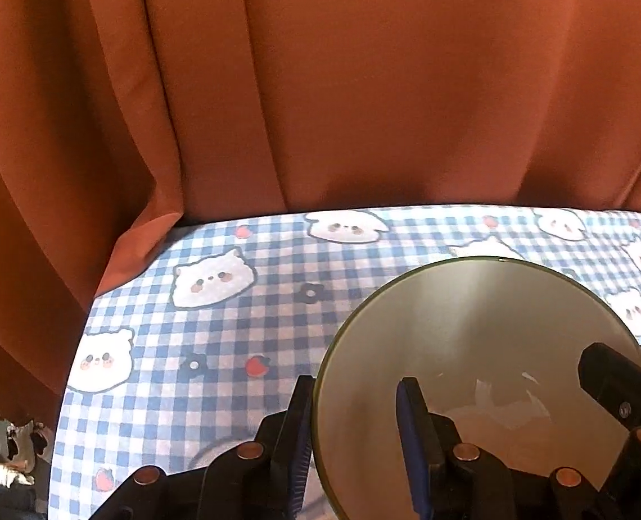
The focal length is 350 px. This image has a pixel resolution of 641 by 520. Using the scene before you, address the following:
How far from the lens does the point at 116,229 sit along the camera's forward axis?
1.521 feet

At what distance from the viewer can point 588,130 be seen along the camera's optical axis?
35.5 centimetres

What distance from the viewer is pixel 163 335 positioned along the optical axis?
33.3 centimetres

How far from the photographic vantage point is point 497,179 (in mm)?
437

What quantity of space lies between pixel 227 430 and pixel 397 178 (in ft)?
1.16

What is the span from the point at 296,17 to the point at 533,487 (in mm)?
363

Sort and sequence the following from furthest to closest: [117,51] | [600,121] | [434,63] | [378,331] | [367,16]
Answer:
[600,121] > [434,63] > [367,16] > [117,51] > [378,331]

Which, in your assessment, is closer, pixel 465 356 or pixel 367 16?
pixel 465 356

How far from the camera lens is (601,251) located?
1.319 feet

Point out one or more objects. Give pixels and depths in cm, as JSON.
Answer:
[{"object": "pale grey-green bowl", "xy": [481, 352], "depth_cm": 12.8}, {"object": "orange curtain", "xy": [351, 71], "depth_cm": 31.9}]

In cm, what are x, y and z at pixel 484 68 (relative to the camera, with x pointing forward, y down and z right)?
(31.0, -21.9, 17.3)

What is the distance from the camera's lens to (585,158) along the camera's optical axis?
393mm

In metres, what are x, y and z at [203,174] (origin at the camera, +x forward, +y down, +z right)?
(0.381, -0.101, -0.137)

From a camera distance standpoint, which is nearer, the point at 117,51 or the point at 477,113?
the point at 117,51

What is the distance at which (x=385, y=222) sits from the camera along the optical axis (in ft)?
1.46

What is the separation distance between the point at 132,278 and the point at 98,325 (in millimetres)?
75

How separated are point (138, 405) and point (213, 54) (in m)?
0.34

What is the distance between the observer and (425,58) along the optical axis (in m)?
0.31
